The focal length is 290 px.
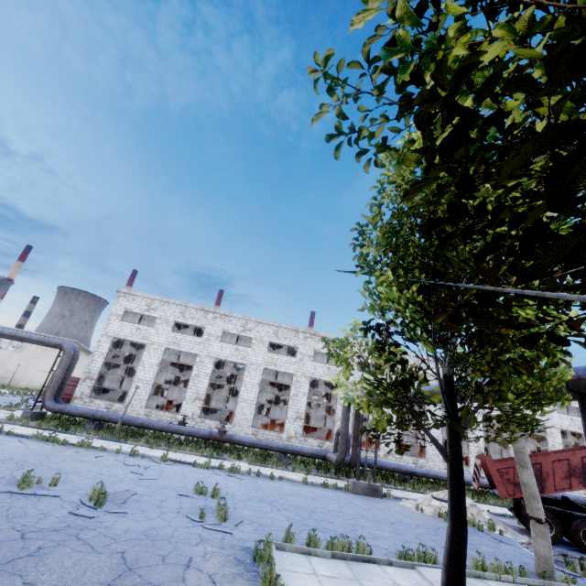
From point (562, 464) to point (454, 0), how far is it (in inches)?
740

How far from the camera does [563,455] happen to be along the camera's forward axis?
13695 mm

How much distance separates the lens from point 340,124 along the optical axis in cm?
305

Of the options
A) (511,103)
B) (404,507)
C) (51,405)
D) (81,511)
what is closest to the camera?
(511,103)

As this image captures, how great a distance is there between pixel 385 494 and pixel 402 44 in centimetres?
1984

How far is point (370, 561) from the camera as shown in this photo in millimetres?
7816

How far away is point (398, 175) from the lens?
3.49 metres

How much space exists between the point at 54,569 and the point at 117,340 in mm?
26758

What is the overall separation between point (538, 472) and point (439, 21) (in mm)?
18854

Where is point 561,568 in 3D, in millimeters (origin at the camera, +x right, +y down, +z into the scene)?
(9408, 9633, 10258)

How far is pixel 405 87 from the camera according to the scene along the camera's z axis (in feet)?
7.47

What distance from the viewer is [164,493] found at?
1019 centimetres

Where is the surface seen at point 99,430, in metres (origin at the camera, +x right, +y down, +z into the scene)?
(-13.48, 9.59, 20.39)

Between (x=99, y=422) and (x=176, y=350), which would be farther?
(x=176, y=350)

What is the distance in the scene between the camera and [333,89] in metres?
2.78

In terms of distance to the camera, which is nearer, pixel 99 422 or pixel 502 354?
pixel 502 354

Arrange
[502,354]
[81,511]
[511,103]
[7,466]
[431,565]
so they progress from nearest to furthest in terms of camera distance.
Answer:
[511,103], [502,354], [81,511], [431,565], [7,466]

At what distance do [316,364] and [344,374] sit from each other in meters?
22.4

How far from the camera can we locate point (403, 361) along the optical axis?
4484mm

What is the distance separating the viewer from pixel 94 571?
5344 millimetres

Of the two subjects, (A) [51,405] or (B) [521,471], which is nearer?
(B) [521,471]

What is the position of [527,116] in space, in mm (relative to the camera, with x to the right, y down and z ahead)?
(1444, -1084, 1802)

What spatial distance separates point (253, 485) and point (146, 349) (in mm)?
17126
